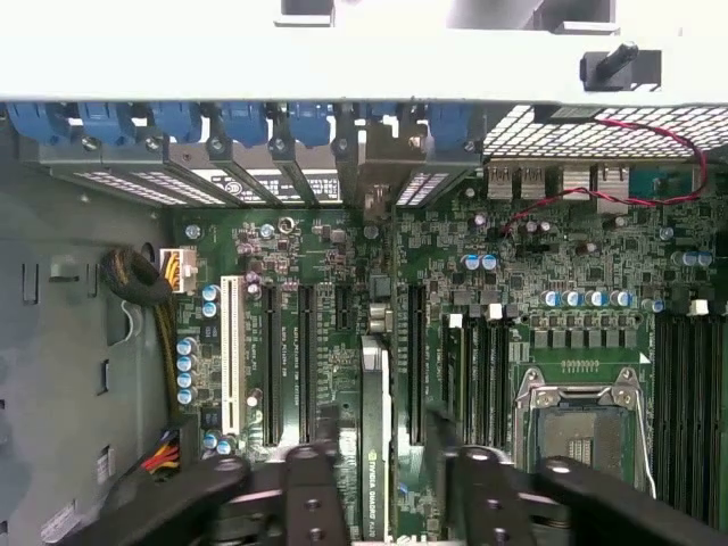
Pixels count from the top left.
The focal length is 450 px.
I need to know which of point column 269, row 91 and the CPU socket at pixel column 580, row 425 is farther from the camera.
the CPU socket at pixel column 580, row 425
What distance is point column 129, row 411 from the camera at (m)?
0.215 m
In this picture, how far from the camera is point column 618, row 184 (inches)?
8.9 in
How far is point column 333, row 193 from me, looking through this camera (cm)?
21.8 cm
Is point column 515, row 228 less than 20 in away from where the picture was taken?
yes
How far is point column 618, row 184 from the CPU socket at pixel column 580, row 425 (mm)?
136 mm
